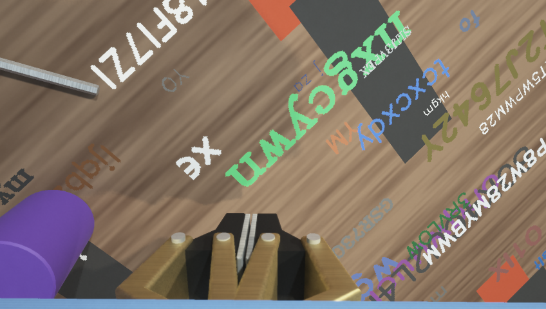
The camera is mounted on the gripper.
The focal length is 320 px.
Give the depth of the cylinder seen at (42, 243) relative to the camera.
4.2 inches
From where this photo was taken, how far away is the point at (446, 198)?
7.9 inches
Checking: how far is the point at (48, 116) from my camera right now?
5.3 inches
